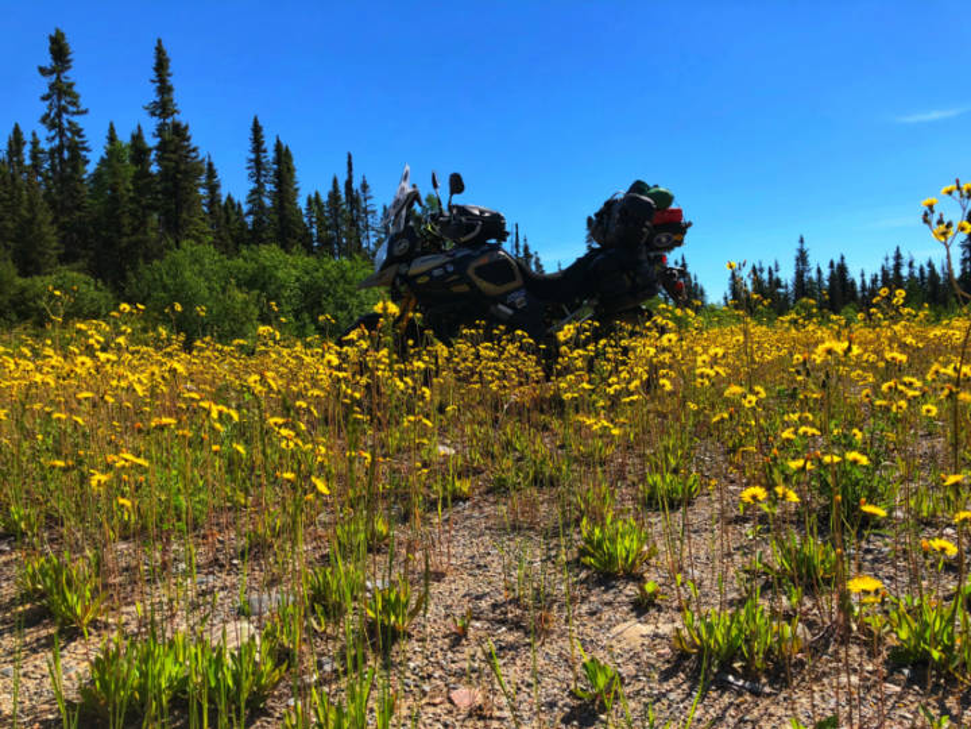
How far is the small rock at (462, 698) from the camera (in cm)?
196.4
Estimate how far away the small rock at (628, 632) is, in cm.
229.3
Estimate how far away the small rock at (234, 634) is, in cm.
234.4
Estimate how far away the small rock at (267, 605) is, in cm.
251.0
